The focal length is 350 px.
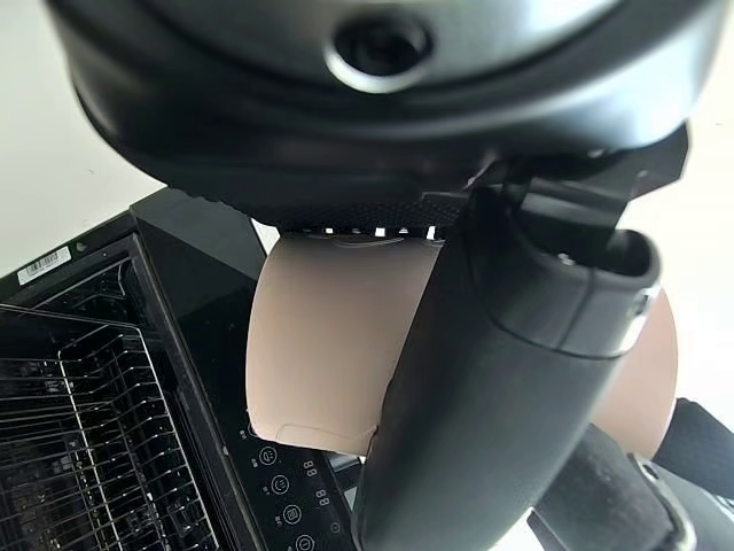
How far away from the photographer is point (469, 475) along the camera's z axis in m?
0.076

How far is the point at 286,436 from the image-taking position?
3.68 inches

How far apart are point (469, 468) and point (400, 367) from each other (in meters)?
0.026

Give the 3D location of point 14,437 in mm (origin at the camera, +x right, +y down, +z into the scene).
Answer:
(-390, 158, 358)

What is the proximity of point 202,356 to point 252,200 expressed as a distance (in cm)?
30.1

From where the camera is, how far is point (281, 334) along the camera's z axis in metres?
0.095

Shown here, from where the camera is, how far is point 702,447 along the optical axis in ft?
0.351

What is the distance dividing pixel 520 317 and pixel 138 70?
0.222 ft

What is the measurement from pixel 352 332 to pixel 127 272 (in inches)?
13.71

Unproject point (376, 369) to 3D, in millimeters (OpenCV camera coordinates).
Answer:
(-2, 21, 92)

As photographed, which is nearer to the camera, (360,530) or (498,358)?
(498,358)

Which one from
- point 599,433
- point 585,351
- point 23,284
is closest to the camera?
point 585,351

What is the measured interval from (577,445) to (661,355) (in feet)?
0.122

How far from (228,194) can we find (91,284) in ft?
1.256

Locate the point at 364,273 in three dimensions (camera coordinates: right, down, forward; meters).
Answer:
(-0.005, -0.004, 0.099)

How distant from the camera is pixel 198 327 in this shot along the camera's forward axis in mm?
325

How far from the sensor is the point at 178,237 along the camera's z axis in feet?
1.079

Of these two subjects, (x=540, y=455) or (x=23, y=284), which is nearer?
(x=540, y=455)

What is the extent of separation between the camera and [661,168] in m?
0.053

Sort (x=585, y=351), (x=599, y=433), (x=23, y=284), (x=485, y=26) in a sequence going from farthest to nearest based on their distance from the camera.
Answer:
(x=23, y=284), (x=599, y=433), (x=585, y=351), (x=485, y=26)

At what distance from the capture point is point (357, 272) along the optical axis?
9.9 cm

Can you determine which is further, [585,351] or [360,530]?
[360,530]

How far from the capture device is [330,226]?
9.6cm
